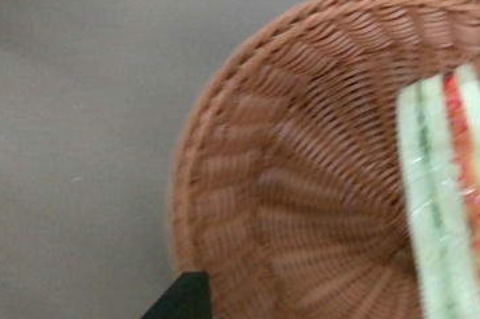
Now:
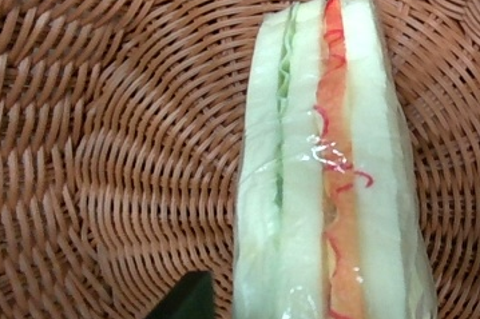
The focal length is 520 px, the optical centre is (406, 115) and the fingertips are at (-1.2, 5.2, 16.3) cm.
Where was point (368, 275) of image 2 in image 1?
out of view
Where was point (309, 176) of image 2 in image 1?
[456, 207]
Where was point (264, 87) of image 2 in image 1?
[411, 145]
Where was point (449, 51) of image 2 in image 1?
out of view
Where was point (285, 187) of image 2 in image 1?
[442, 215]
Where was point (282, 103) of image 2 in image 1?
[428, 157]
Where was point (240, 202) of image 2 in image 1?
[415, 227]
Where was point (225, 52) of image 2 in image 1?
[360, 107]
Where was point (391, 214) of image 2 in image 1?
out of view
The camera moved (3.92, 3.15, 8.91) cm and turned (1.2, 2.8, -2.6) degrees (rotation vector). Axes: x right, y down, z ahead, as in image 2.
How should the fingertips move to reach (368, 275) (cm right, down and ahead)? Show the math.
In image 1: out of view, so can't triangulate
Depth ≈ 14.0 cm
Right of the camera = (x - centre x) × depth / focal length = (368 - 406) × 14.0 / 520 = -1.0 cm
Down from the camera = (y - centre y) × depth / focal length = (275 - 115) × 14.0 / 520 = 4.3 cm
From the fingertips = (right, down, depth) - fingertips = (-1.0, 4.3, 14.0) - (-1.2, 5.2, 16.3) = (0.2, -0.9, -2.3) cm
Would the fingertips close on that exact spot? maybe
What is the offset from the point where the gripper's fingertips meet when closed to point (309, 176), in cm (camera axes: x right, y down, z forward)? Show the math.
In image 1: (456, 207)
Lens distortion: small
With the camera's turn undone = (456, 207) rotated by (-1.2, -2.8, 2.6) degrees = (426, 220)
Disparity in x = 426 - 309 = 117 px
Pixels from centre = 426 - 406 = 20 px
Depth = (focal length × move right - pixels from centre × move ahead) / disparity = (520 × 3.92 - 20 × 8.91) / 117 = (2038.4 - 178.2) / 117 = 1860.2 / 117 = 15.9 cm
Right of the camera = (x - centre x) × depth / focal length = (309 - 406) × 15.9 / 520 = -3.0 cm
Down from the camera = (y - centre y) × depth / focal length = (176 - 115) × 15.9 / 520 = 1.9 cm
From the fingertips = (right, down, depth) - fingertips = (-3.0, 1.9, 15.9) - (-1.2, 5.2, 16.3) = (-1.8, -3.3, -0.4) cm
Would the fingertips close on that exact spot? no
